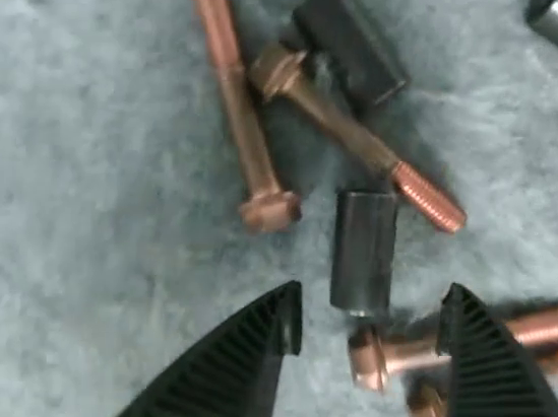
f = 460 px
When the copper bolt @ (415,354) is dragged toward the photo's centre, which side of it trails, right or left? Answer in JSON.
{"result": "right"}
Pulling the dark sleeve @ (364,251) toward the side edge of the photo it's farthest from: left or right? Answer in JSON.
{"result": "left"}
